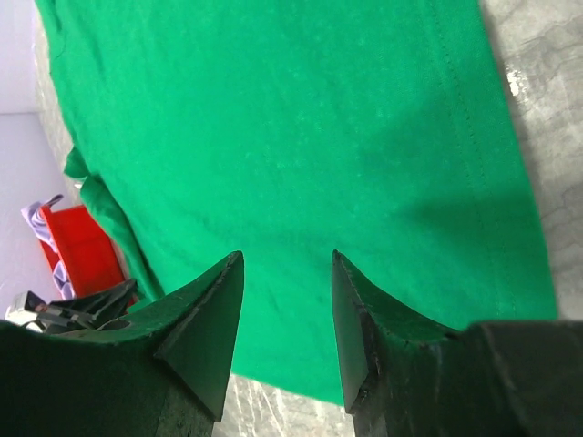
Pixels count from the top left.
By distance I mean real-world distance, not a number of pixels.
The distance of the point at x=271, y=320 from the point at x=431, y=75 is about 210 mm.
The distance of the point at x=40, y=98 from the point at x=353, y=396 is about 873 mm.
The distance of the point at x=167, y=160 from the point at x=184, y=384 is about 291 mm.
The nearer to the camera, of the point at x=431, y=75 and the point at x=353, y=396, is the point at x=353, y=396.
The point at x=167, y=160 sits 335 mm from the camera.
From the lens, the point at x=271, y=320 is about 279 mm away.
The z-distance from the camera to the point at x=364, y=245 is 185 mm.
